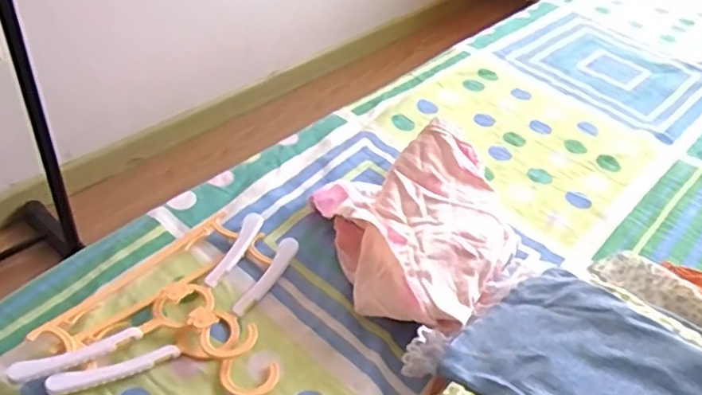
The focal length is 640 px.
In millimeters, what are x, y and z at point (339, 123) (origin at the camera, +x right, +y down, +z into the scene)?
(-16, -100, 867)

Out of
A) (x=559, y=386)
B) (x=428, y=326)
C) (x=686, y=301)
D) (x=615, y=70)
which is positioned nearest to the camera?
(x=559, y=386)

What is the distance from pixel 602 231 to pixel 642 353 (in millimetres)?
253

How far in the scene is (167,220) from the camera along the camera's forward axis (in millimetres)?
694

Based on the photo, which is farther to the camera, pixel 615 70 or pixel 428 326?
pixel 615 70

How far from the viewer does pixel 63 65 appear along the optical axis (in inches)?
48.25

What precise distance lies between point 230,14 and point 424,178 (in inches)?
39.75

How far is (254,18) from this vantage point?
5.226ft

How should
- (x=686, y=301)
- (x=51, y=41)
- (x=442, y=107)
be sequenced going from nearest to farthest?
(x=686, y=301) → (x=442, y=107) → (x=51, y=41)

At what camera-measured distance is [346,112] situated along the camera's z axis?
0.877 m

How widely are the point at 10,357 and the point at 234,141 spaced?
3.603 ft

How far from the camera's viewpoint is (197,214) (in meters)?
0.711

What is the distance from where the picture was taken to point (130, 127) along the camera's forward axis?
59.34 inches

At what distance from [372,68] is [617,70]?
3.074 feet

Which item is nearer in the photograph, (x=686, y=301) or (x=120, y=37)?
(x=686, y=301)

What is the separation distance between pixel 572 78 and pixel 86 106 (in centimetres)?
98.5

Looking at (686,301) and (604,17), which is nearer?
(686,301)

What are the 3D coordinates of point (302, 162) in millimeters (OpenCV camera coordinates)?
(-61, -43, 796)

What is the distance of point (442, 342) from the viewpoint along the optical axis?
56.2 centimetres

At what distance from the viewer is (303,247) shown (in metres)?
0.671

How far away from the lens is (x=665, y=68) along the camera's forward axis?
106.0 centimetres

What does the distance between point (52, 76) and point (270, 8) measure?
23.46 inches

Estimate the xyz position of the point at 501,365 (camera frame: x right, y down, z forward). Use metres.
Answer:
(0.128, 0.142, 0.541)
